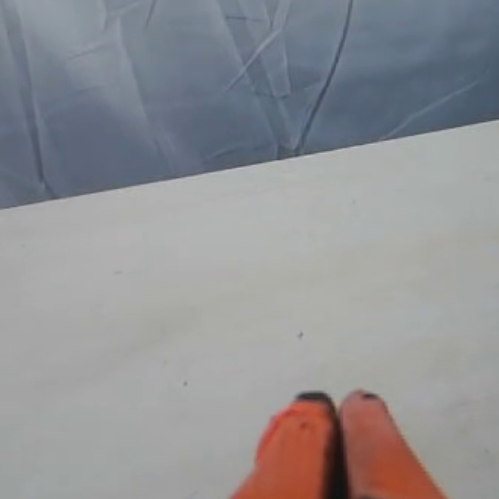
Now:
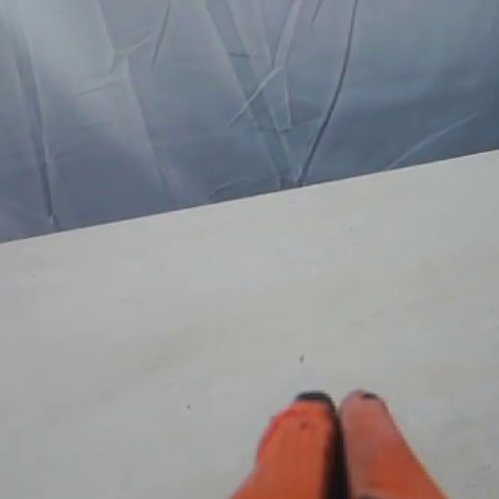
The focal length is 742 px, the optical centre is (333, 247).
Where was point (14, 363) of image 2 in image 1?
[6, 338]
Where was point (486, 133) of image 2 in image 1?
[488, 101]
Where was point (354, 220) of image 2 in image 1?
[354, 191]
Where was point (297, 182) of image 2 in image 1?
[295, 149]
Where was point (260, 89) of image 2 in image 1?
[258, 54]
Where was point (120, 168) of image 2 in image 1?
[113, 134]
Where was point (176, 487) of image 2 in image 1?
[173, 468]
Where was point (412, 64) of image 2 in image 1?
[414, 28]
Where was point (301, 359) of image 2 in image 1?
[300, 336]
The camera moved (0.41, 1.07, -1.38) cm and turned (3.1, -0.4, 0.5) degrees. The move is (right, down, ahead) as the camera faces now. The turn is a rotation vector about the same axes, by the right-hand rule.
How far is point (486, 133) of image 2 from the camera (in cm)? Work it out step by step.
Match in image 1: (488, 101)
Lens distortion: small
Without the rotation = (488, 101) rotated by (-3.1, 0.4, -0.5) degrees = (491, 141)
Parallax in y = 141 - 133 = 8 px, too small to triangulate
Depth by eye ≈ 89.2 cm
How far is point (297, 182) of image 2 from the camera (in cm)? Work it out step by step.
Match in image 1: (295, 149)
Lens distortion: small
Without the rotation = (295, 149) rotated by (-3.1, 0.4, -0.5) degrees = (300, 190)
Parallax in y = 190 - 182 = 8 px, too small to triangulate
Depth by eye ≈ 88.0 cm
